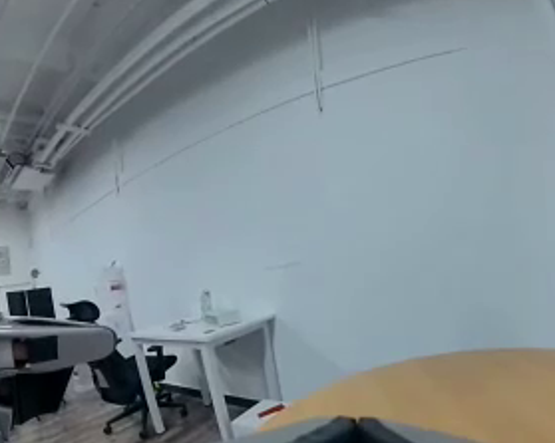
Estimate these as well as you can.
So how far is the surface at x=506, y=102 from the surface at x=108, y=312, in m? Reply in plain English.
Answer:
The estimated distance from the surface at x=108, y=312 to the surface at x=506, y=102 is 3.76 m.
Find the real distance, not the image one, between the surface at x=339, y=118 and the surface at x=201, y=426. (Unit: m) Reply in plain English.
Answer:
In the real scene, the surface at x=339, y=118 and the surface at x=201, y=426 are separated by 2.34 m, point to point.
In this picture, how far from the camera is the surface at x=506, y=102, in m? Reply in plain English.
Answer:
The scene depth at the surface at x=506, y=102 is 1.24 m.
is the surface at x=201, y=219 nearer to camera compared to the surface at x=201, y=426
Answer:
no
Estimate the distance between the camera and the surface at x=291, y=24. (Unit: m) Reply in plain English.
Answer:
The camera is separated from the surface at x=291, y=24 by 2.12 m.
